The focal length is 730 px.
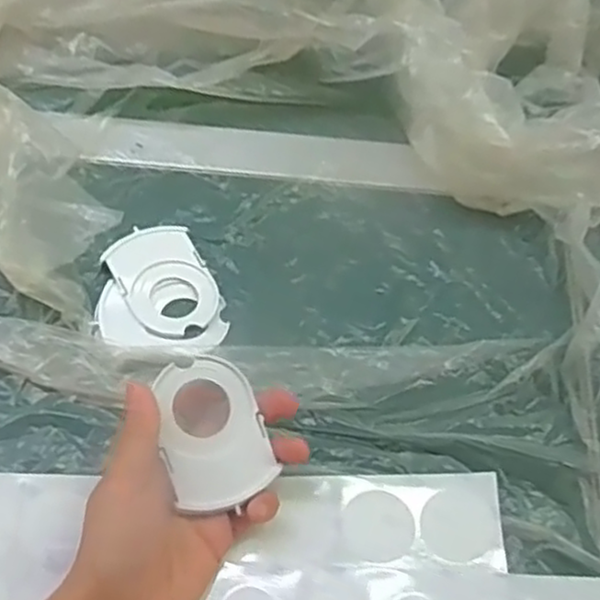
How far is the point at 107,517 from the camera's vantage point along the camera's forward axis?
0.32m

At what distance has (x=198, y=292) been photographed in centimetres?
45.3

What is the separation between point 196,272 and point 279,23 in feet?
0.54

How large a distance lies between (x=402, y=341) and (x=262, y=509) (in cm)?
15.1

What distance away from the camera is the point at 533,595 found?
0.37 metres

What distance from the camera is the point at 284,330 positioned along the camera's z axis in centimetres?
45.1

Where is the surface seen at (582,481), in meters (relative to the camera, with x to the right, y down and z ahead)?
(0.158, 0.105, 0.413)

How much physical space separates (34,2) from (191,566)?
0.38 metres

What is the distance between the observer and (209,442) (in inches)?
14.32

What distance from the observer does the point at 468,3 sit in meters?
0.53

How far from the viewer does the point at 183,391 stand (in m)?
0.37

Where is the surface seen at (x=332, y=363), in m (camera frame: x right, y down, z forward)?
(0.018, 0.040, 0.433)

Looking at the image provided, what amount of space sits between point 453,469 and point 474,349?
7.3 centimetres

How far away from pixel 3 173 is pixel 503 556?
368 millimetres

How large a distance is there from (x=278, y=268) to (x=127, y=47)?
0.609 ft

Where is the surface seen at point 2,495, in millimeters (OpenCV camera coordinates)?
(-159, 104, 365)

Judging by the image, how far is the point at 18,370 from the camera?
403 mm

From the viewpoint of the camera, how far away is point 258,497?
1.180 feet
